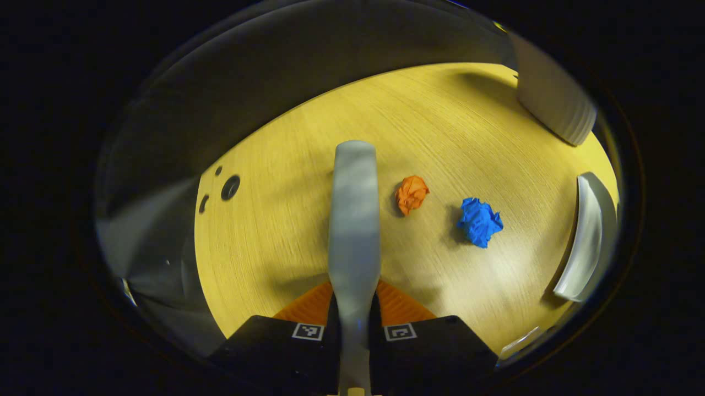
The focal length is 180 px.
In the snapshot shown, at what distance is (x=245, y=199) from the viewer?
23.2 centimetres

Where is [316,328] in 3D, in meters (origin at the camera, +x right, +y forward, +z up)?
(-0.017, 0.065, -0.072)

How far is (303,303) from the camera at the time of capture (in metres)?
0.095

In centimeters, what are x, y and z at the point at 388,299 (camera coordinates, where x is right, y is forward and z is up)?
(2.4, 10.0, -7.5)

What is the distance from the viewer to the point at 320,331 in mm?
63

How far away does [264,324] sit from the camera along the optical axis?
0.199 ft

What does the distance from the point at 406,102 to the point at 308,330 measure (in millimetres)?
316

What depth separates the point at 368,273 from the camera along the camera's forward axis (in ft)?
0.329

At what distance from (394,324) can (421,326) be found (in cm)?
1.6

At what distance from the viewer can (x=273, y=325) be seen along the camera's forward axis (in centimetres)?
6.1

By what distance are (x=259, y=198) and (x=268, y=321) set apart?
7.77 inches

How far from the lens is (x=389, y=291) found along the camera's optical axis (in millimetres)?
111

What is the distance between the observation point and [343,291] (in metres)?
0.096

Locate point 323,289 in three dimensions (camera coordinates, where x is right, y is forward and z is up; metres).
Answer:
(-0.021, 0.116, -0.075)

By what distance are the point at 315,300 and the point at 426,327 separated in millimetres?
73

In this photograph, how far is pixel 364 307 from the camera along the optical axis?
0.092m

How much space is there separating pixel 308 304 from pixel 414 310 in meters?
0.067
